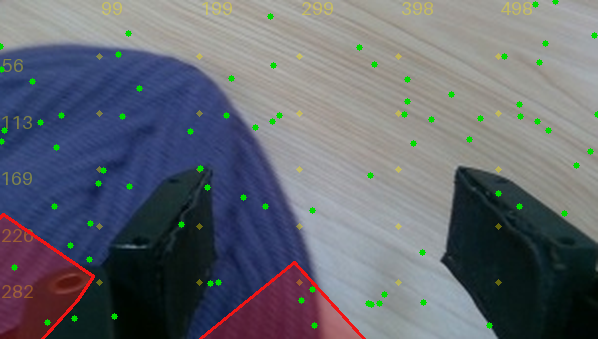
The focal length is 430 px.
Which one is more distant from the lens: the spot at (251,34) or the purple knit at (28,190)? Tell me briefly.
The spot at (251,34), I'd say.

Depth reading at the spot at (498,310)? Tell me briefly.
Its depth is about 0.081m.

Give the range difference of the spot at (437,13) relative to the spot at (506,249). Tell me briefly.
The spot at (437,13) is farther by 0.108m.

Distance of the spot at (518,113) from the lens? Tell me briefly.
That's 0.167m.

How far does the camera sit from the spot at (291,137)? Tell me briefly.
It's 0.165m away.

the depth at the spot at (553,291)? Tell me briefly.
It's roughly 0.067m from the lens.

